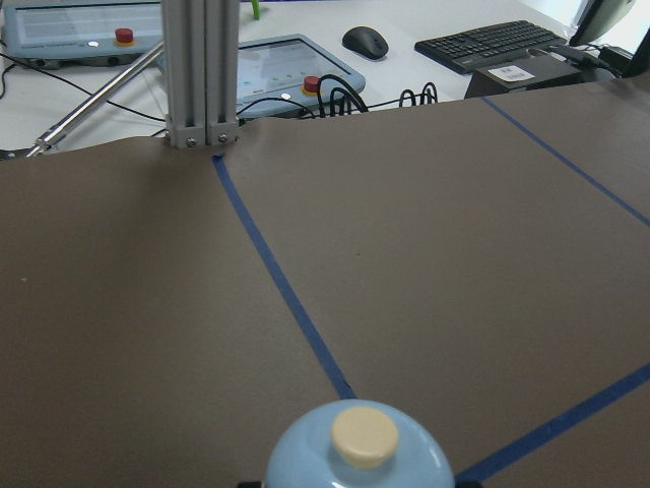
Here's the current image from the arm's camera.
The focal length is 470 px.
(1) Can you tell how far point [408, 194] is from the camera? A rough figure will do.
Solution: 398 millimetres.
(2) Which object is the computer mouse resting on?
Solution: The computer mouse is resting on the white table.
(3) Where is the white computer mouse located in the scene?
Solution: The mouse is black, not white.
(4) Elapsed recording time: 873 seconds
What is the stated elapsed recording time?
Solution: 873 seconds
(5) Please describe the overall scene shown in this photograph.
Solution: A brown work surface marked with strips of blue tape fills most of the view, with a rounded light blue object topped by a beige knob at the bottom edge. Behind it, a metal post stands near a white table holding a keyboard, a mouse, cables and two light blue control devices with red buttons.
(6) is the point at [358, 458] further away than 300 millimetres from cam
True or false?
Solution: False.
